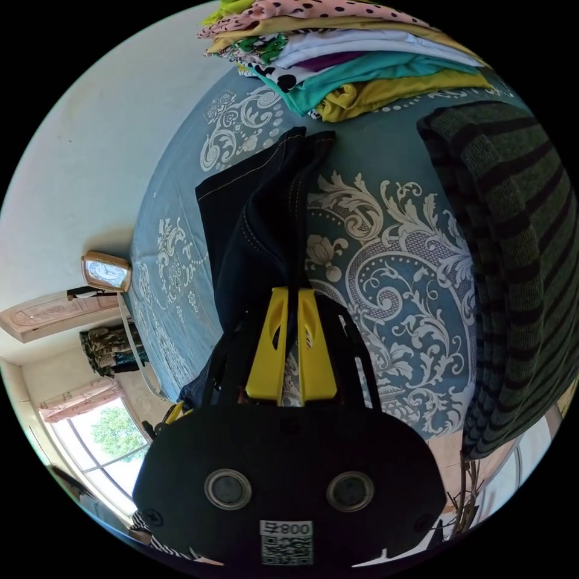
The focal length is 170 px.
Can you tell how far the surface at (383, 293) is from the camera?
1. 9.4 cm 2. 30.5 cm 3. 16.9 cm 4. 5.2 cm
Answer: 3. 16.9 cm
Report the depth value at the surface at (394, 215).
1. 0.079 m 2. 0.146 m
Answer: 2. 0.146 m
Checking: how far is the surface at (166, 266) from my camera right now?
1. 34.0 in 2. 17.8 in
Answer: 2. 17.8 in
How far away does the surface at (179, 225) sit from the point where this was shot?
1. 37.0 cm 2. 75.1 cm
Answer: 1. 37.0 cm
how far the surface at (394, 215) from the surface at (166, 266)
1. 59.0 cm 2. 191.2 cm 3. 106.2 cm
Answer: 1. 59.0 cm
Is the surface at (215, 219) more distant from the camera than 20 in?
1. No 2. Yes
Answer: 1. No
